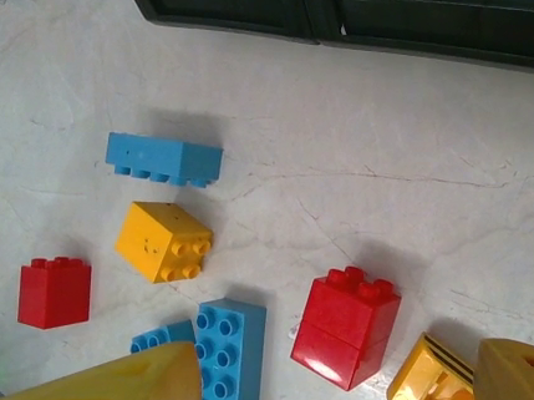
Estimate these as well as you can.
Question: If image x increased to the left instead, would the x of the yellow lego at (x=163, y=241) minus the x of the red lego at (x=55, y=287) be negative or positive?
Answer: negative

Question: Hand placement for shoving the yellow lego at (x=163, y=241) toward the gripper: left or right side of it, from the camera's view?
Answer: left

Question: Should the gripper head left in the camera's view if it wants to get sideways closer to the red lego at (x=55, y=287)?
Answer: yes

